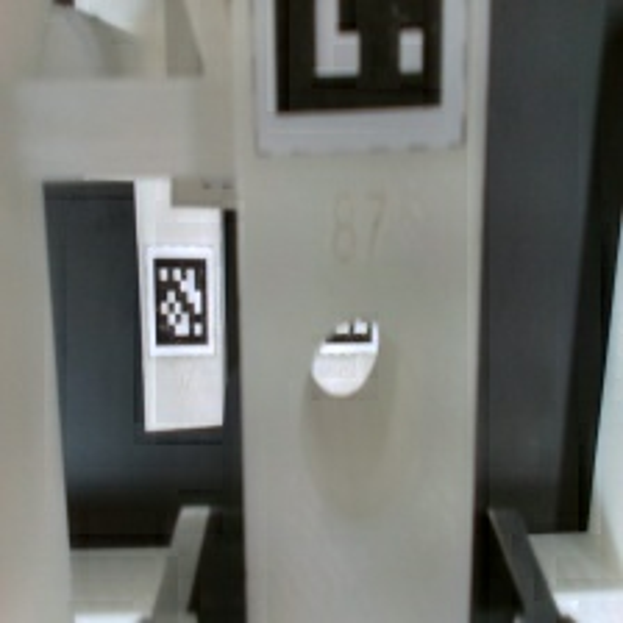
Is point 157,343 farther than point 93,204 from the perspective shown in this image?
No

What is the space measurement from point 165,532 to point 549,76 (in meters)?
0.221

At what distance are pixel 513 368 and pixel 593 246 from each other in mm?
51

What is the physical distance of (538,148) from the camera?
20.8cm

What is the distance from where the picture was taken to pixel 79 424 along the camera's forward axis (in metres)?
0.208

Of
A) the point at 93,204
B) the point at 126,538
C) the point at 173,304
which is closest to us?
the point at 173,304

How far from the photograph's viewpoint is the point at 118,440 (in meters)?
0.211

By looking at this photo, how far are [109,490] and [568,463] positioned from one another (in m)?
0.235

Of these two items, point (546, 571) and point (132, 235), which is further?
point (546, 571)

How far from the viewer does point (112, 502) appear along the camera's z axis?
21.5cm

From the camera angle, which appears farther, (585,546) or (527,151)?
(585,546)

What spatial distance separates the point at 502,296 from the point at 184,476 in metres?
0.164

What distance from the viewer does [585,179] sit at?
21.2 centimetres

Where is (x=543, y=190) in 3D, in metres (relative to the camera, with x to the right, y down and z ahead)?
(0.109, -0.031, 0.211)

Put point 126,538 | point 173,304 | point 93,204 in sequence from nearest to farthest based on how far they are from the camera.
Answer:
point 173,304 < point 93,204 < point 126,538

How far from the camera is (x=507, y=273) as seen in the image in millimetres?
216

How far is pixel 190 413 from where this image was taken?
0.587 feet

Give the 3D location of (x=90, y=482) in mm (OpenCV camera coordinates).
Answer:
(-109, 48, 212)

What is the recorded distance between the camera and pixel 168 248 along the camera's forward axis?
0.169 m

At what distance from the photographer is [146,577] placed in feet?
0.699

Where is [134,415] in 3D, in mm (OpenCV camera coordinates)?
(-86, 29, 210)

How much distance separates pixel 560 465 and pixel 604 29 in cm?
12.4

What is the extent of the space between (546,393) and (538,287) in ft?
0.108
